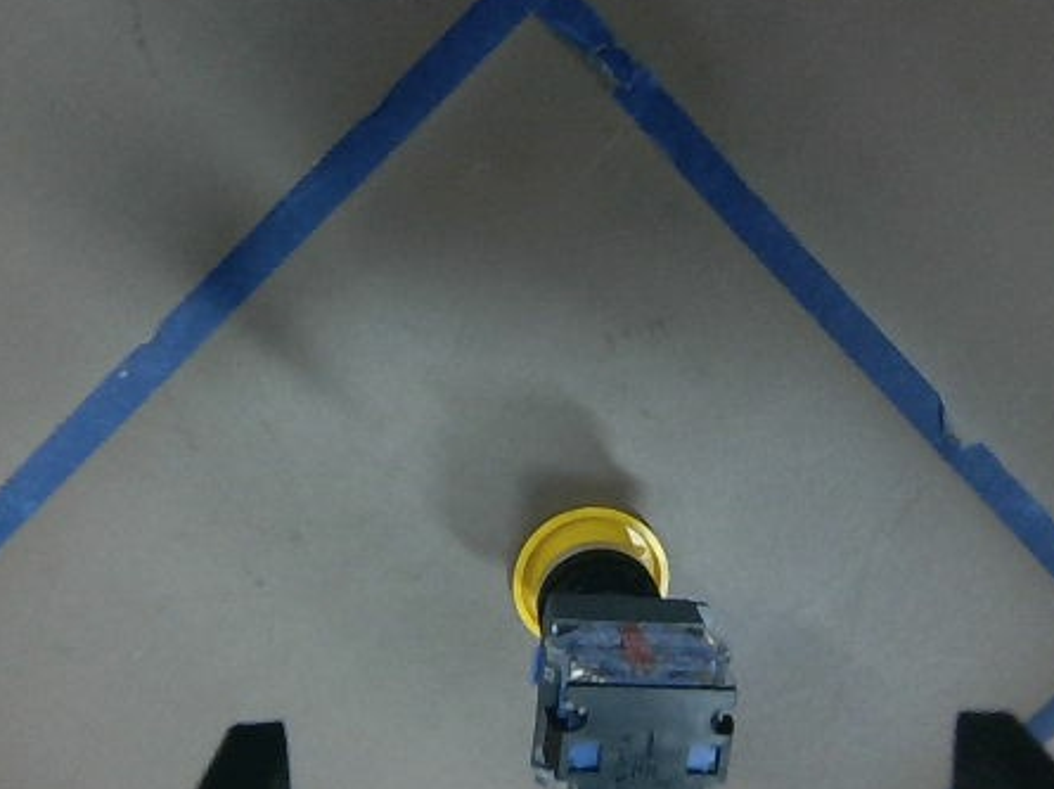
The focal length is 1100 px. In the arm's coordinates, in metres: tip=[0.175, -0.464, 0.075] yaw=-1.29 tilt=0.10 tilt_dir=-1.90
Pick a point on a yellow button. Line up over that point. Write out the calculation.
Yellow button: at (579, 527)
Spot straight below the gripper: (567, 580)
Gap right in the picture ≈ 0.006 m
Gap up in the picture ≈ 0.000 m
Picture right, in the arm's axes = (cos(yaw), sin(yaw)) = (cos(-1.29), sin(-1.29)) = (0.277, -0.961)
Picture up, in the arm's axes = (-sin(yaw), cos(yaw)) = (0.961, 0.277)
Move = gap right × picture right + gap up × picture up = 0.006 × (0.277, -0.961) + 0.000 × (0.961, 0.277) = (0.002, -0.006) m
New position = tip + move = (0.175, -0.464) + (0.002, -0.006) = (0.177, -0.470) m
Length of the move = √(0.002² + (-0.006)²) = 0.006 m
Lined up already (within 0.02 m)? 0.006 < 0.02, so yes
